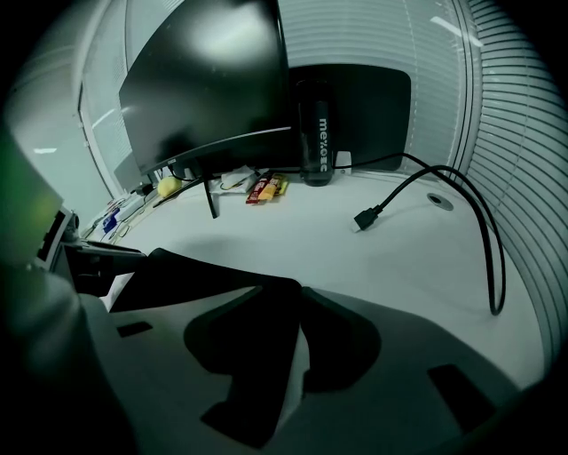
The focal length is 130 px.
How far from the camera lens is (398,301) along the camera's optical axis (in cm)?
9.6

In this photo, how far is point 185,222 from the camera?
237 millimetres

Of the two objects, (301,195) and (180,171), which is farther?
(180,171)

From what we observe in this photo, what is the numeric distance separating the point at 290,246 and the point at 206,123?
9.54 inches

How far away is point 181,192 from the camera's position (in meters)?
0.352

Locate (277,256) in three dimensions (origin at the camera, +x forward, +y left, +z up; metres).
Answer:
(0.158, 0.009, -0.038)

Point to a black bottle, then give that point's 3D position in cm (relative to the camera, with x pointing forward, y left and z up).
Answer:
(317, 133), at (20.4, -5.7, 16.0)

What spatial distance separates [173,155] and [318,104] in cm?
32.6

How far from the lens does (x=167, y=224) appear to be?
0.803 ft

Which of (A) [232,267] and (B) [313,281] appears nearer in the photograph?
(B) [313,281]

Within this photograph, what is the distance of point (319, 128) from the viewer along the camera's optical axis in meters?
0.197

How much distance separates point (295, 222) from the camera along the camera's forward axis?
0.650 feet

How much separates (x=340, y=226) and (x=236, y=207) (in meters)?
0.190

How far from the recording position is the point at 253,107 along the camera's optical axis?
144 millimetres

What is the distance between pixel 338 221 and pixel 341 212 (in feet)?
0.074

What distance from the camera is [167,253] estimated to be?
17.4 cm

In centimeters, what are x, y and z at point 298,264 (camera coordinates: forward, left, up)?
(14.6, -1.6, -4.4)

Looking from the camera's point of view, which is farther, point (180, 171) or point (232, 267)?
point (180, 171)
